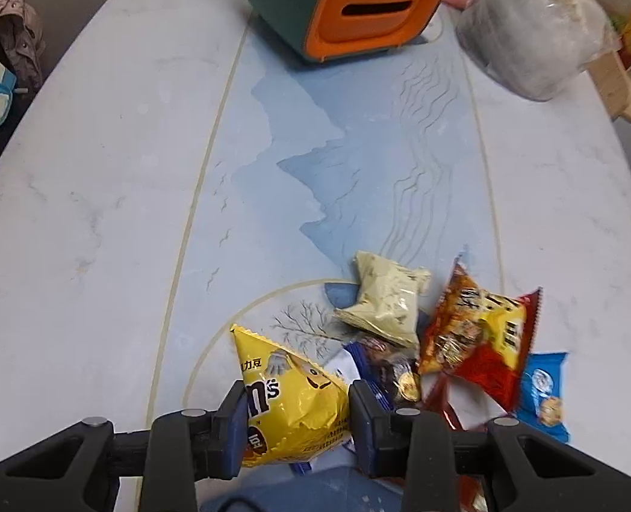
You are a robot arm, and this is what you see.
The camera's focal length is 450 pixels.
Operator: How far is point 309,19 from where the picture was taken?
Robot: ~0.391 metres
Operator: Point 376,386 — depth?
Robot: ~0.314 metres
Operator: how far away is point 567,148 from point 363,304
Robot: ~0.440 metres
